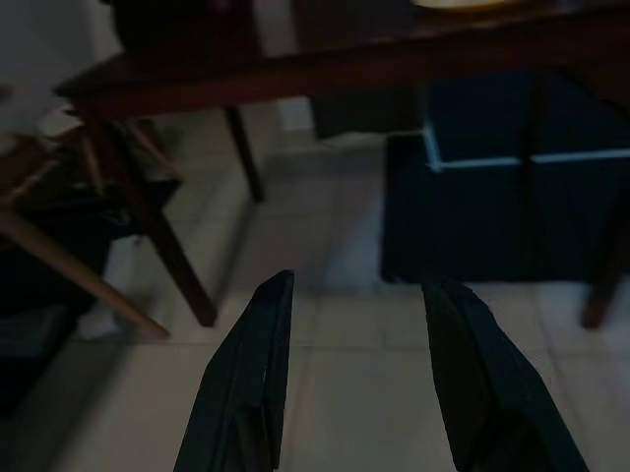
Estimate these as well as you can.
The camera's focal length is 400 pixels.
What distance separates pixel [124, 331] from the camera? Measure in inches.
44.8
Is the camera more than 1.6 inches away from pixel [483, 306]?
Yep.
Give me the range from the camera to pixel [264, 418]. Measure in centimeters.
6.8
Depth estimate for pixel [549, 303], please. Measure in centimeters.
90.9
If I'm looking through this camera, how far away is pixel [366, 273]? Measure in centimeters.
109.3
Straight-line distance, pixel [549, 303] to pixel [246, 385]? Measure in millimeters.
1012
